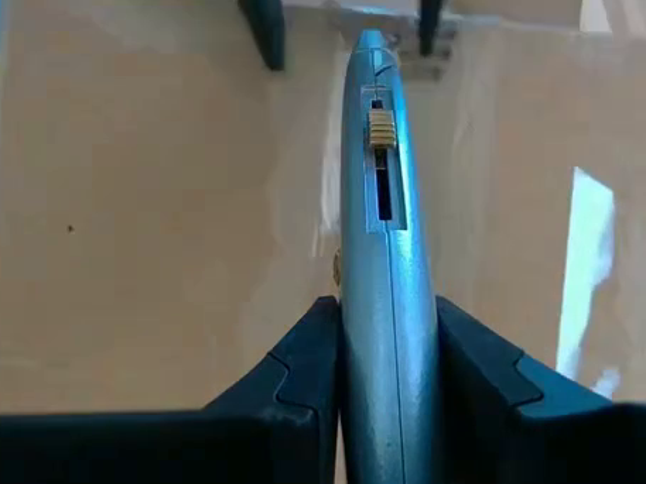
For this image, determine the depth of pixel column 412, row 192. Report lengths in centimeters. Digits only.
9.0
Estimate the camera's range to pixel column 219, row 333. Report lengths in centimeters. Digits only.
17.7
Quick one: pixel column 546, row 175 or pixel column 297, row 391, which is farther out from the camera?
pixel column 546, row 175
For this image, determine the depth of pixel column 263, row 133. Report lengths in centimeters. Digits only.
18.0
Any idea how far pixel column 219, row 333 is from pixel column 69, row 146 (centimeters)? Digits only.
9.3
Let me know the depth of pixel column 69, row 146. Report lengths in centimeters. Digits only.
18.0
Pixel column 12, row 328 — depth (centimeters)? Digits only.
17.9
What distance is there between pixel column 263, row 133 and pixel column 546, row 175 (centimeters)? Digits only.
11.4
